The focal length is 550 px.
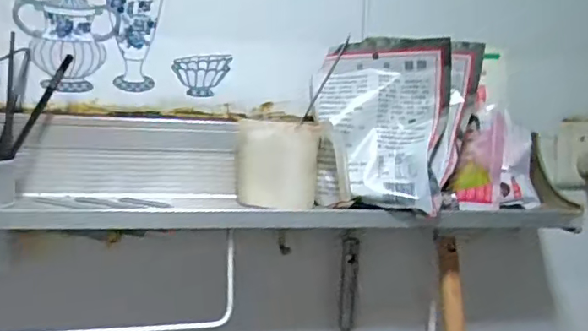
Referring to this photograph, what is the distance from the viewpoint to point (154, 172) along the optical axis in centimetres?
65.2

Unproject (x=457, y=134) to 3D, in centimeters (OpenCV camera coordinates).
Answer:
(17.5, -3.3, 59.0)

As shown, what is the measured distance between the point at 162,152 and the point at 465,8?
70.6 centimetres

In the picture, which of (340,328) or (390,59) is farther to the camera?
(340,328)

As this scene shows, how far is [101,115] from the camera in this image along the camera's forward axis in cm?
63.0

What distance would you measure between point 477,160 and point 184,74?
352mm

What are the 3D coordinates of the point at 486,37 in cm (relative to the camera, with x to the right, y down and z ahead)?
(36.4, -24.2, 104.2)

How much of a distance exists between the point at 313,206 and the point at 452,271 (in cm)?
19.6

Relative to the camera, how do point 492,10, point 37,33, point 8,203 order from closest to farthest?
point 8,203, point 37,33, point 492,10

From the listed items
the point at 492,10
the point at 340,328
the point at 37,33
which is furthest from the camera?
the point at 492,10

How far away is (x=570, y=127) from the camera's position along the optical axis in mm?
768

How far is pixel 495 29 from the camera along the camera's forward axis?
102.0 centimetres

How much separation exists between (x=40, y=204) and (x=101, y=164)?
96mm

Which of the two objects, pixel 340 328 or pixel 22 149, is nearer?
pixel 22 149

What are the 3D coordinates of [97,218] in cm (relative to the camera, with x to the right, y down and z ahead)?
(-20.8, 5.6, 58.4)

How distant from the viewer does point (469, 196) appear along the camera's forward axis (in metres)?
0.616

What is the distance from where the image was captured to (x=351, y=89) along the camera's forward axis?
24.10 inches

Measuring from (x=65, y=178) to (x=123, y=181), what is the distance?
2.52 inches

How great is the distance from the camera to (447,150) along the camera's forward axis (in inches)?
22.90

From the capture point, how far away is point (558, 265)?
853mm

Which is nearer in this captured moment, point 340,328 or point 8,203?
point 8,203

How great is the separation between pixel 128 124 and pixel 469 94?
38.4 cm

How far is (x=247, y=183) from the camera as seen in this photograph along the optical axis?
597 millimetres
